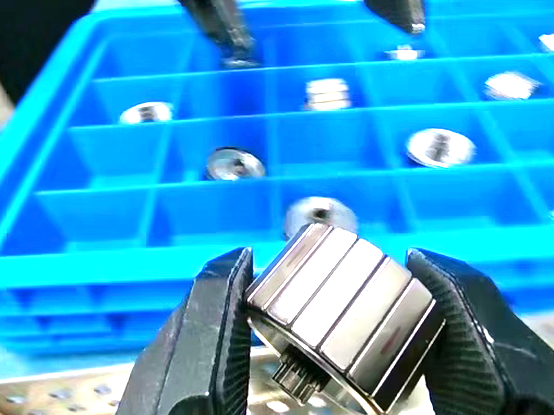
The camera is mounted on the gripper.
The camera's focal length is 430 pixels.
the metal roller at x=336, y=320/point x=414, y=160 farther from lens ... Point x=414, y=160.
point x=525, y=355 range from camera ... 2.5 inches.
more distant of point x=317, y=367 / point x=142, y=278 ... Point x=142, y=278.
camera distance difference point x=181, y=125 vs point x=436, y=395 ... 5.4 inches.
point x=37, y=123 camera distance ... 7.9 inches.
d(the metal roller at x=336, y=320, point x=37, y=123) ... 7.3 inches.
